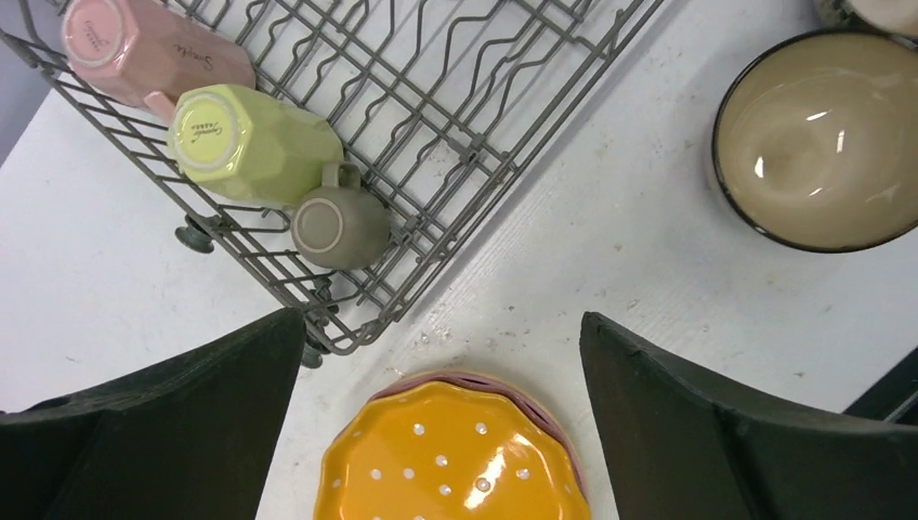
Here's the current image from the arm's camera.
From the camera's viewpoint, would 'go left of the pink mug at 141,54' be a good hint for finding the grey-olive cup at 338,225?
no
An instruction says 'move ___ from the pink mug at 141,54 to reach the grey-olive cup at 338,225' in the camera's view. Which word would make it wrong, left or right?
left
